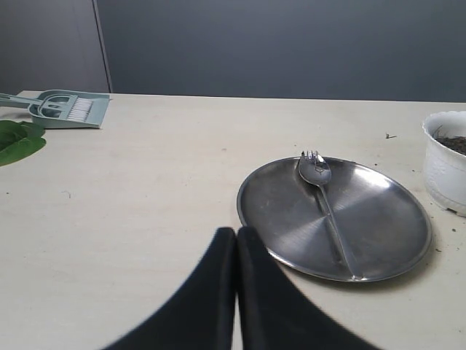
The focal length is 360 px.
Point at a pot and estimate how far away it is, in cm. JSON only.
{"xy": [445, 164], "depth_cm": 38.3}
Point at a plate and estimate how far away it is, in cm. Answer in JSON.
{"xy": [291, 219], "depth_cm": 39.9}
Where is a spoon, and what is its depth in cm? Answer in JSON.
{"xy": [324, 197], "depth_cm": 42.6}
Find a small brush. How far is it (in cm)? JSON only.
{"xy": [66, 109], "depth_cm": 59.5}
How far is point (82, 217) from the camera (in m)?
0.398
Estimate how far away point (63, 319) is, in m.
0.295
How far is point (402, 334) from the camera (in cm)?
29.0
